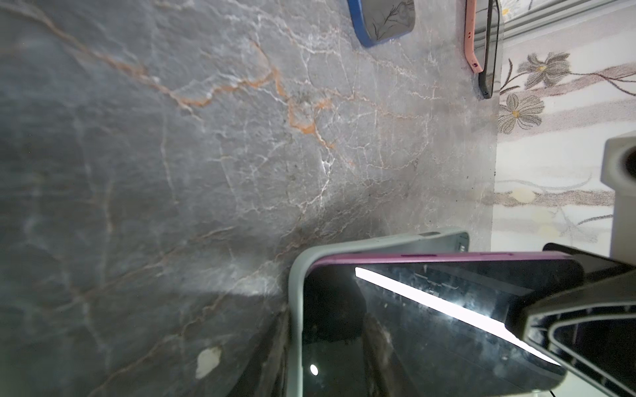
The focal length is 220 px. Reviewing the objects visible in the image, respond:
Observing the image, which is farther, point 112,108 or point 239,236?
point 239,236

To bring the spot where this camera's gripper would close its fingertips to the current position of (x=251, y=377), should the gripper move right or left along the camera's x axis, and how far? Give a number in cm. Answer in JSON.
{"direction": "left", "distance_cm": 2.0}

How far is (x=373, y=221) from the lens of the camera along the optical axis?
0.15m

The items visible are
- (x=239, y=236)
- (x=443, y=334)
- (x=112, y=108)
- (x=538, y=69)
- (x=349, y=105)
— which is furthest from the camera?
(x=538, y=69)

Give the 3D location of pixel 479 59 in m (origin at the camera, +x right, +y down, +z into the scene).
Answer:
(0.217, -0.181, 0.314)

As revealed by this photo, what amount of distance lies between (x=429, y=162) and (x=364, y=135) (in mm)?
112

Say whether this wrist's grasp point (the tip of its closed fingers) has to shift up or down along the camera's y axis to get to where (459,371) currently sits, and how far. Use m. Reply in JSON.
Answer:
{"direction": "down", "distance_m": 0.028}

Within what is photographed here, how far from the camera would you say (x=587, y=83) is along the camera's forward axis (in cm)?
51.2

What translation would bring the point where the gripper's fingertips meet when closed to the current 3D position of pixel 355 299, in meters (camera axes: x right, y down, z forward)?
(0.014, -0.009, 0.001)

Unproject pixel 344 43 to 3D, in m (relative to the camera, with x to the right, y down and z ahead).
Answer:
(0.010, -0.077, 0.120)

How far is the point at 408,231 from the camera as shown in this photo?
19.2cm

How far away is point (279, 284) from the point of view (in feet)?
0.32

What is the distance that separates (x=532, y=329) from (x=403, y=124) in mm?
137

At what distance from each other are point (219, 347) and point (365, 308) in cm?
5.8

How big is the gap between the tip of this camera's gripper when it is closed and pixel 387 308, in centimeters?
2.9

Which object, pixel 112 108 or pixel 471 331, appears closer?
pixel 112 108

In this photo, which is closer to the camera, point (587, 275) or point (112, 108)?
point (112, 108)

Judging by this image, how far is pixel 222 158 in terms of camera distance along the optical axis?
0.08m

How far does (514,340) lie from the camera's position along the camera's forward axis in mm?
112

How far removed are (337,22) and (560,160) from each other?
69.9cm

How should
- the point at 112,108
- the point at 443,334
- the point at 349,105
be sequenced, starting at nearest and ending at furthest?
1. the point at 112,108
2. the point at 443,334
3. the point at 349,105

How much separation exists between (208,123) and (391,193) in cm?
12.9

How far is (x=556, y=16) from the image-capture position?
0.54 m

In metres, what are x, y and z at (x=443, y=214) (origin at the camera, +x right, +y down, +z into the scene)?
(0.137, 0.020, 0.258)

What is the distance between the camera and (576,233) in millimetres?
510

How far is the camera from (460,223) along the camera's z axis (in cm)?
31.6

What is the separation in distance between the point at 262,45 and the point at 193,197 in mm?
60
